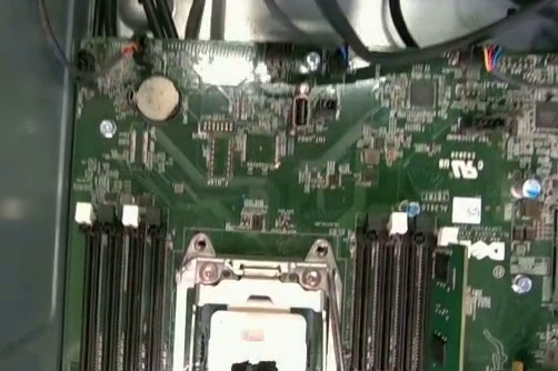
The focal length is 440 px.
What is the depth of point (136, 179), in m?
0.21
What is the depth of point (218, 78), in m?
0.21
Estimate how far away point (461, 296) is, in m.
0.17
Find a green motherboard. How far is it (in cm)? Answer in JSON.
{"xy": [267, 150], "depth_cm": 20.6}
